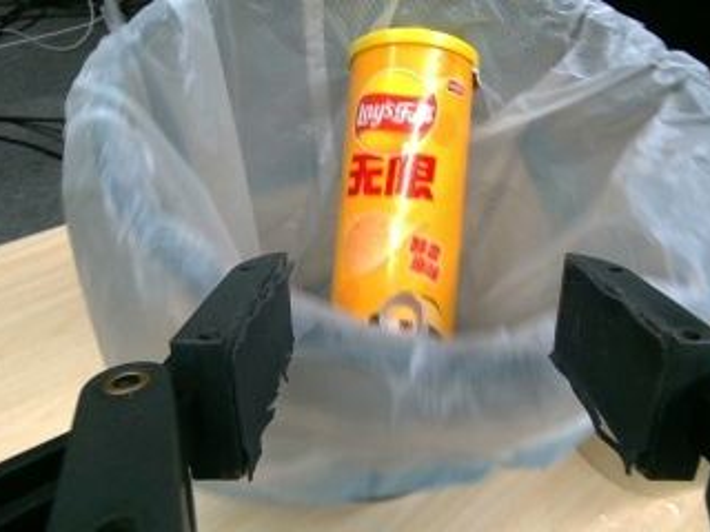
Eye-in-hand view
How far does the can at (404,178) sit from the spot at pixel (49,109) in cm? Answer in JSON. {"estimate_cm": 167.5}
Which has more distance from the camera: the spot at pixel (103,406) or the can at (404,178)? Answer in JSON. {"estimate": "can at (404,178)"}
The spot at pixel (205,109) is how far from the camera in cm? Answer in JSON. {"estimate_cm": 21.5}
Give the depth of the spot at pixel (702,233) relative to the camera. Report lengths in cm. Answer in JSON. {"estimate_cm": 15.5}
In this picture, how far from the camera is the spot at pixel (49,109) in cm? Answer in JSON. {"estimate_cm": 153.2}
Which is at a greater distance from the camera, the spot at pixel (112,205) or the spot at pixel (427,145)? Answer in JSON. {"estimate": "spot at pixel (427,145)"}
